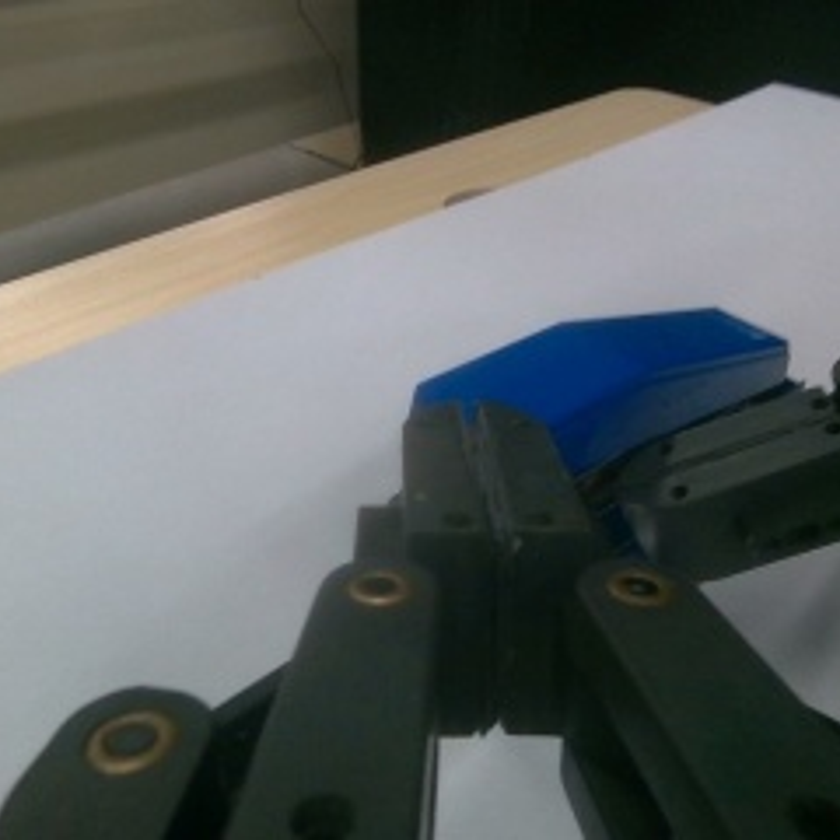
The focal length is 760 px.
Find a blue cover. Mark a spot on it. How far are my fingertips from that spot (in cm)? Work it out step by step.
Where the fingertips would meet: pixel (457, 470), depth: about 11.4 cm
Blue cover: pixel (617, 379), depth: about 14.0 cm
Ahead = object depth - fingertip depth = 14.0 - 11.4 = 2.6 cm
Right of the fingertips: about 3.2 cm
Down from the fingertips: about -1.5 cm
Straight-line distance = sqrt(ahead^2 + right^2 + down^2) = sqrt(2.6^2 + 3.2^2 + (-1.5)^2) = 4.4 cm
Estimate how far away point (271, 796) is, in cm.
4.5
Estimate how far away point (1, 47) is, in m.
1.17
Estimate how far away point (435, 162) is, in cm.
43.5
